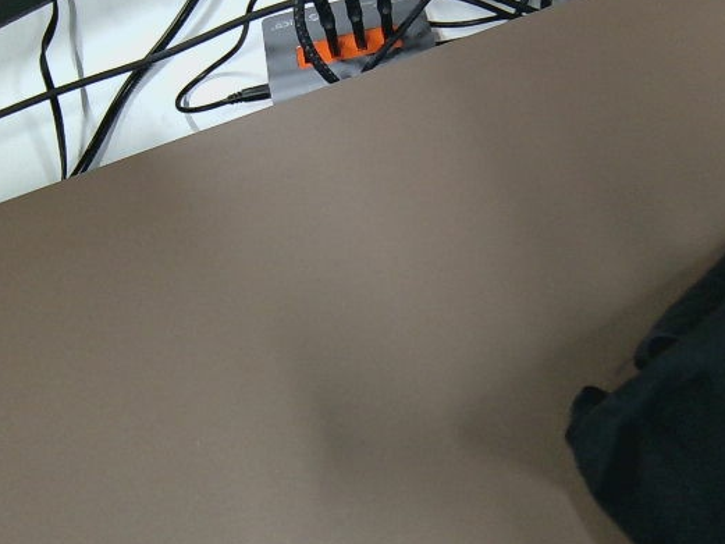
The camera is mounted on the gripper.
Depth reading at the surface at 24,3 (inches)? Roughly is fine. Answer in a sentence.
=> I'd estimate 17 inches.
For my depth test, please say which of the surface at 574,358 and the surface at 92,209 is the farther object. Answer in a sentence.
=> The surface at 92,209 is more distant.
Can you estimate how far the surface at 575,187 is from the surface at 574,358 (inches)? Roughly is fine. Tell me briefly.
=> Roughly 3 inches.
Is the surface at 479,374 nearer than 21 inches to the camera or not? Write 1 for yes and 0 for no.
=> 1
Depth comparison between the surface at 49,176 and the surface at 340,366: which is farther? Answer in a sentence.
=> That's the surface at 49,176.
